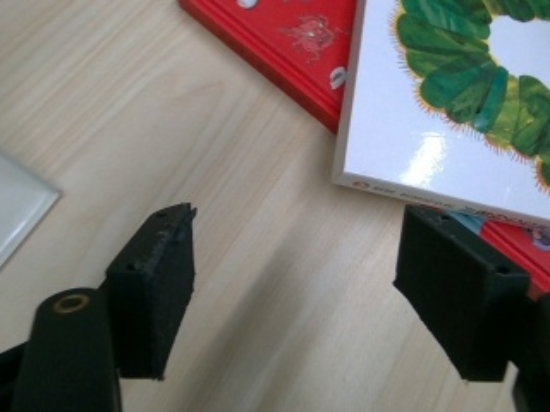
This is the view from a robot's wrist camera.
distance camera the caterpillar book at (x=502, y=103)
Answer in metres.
It's 0.16m away.
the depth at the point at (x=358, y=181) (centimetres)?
It's 15cm away.
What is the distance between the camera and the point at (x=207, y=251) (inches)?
That's 6in.
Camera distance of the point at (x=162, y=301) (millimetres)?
Maybe 73mm.
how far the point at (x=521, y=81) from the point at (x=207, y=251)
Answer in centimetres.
16cm or so.
